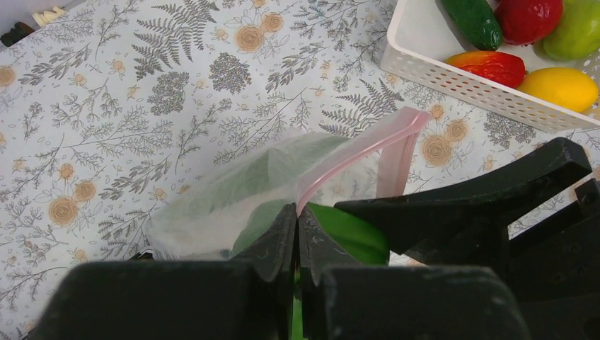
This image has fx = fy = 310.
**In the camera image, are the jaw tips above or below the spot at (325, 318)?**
above

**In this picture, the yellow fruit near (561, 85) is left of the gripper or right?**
right

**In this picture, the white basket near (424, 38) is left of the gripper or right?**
right

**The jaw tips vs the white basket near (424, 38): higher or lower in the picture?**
lower

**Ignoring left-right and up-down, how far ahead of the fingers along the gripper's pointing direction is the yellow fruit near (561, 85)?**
24.6 centimeters

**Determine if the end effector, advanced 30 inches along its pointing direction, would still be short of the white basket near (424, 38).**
no

